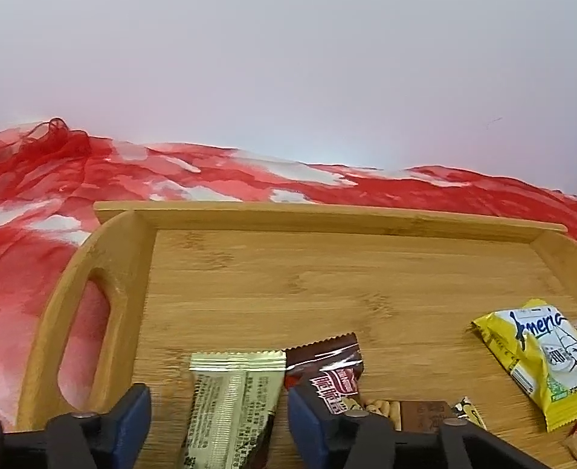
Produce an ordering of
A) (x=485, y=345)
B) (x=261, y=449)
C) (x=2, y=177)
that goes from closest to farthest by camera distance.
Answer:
1. (x=261, y=449)
2. (x=485, y=345)
3. (x=2, y=177)

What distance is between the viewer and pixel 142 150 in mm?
448

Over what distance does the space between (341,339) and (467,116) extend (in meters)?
0.42

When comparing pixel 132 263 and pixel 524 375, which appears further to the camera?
pixel 132 263

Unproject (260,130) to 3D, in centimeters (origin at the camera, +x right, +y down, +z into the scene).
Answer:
(-2.9, -11.7, 50.1)

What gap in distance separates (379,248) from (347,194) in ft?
0.40

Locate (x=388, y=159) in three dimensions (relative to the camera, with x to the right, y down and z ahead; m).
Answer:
(0.120, -0.090, 0.529)

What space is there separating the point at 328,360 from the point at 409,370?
0.05 meters

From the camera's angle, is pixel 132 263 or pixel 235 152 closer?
pixel 132 263

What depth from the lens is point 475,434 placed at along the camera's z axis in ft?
0.29

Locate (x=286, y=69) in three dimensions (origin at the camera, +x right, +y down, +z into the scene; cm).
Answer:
(0.1, -17.9, 46.6)

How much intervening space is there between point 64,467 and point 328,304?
0.19 meters

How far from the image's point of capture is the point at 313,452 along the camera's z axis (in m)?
0.10

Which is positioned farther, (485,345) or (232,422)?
(485,345)

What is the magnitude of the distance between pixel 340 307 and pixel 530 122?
0.44 metres

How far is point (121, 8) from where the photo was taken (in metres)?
0.41

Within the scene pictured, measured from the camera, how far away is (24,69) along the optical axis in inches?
16.70

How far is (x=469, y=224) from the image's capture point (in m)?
0.33

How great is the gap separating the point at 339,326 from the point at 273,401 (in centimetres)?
7.3

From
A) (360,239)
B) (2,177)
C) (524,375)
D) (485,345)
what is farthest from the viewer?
(2,177)

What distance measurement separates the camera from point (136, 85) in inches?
17.98

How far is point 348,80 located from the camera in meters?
0.48

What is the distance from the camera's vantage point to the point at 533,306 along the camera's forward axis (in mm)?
261
